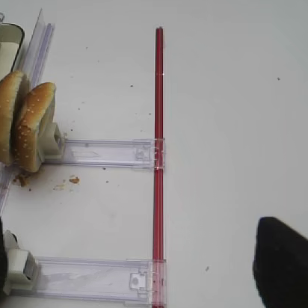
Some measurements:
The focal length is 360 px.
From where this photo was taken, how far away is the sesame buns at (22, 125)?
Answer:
~313 mm
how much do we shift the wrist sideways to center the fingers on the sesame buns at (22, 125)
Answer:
left: 91 mm
